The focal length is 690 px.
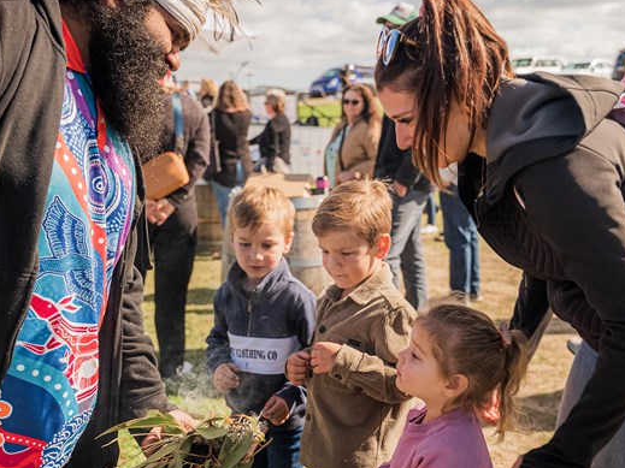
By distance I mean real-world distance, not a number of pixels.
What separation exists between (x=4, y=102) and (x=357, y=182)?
137cm

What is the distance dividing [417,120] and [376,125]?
4328mm

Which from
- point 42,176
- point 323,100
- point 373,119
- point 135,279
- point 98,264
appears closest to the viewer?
point 42,176

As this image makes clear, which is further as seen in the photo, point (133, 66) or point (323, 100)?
point (323, 100)

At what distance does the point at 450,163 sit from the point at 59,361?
1.06m

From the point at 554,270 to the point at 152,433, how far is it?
3.83 ft

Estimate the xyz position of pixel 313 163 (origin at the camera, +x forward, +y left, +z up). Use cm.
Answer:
(1414, -2, 143)

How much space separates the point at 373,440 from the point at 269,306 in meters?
0.67

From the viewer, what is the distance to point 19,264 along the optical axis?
4.74 feet

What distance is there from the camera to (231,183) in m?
8.00

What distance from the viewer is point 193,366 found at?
5.16 m

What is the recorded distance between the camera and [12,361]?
5.04ft

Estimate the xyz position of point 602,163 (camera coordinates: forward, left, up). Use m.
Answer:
(1.44, -0.58, 0.14)

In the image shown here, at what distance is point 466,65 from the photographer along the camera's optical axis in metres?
1.57

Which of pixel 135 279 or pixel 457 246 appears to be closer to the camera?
pixel 135 279

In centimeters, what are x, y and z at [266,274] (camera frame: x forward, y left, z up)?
(269, 18, -16)

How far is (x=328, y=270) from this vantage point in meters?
2.41

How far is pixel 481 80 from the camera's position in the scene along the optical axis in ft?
5.23

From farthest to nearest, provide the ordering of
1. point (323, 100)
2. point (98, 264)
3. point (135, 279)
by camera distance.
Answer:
point (323, 100), point (135, 279), point (98, 264)

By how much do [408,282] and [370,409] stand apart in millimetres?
3725

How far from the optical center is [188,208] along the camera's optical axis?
4.75 m

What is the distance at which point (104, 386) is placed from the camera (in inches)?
77.0

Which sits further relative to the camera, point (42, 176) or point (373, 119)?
point (373, 119)
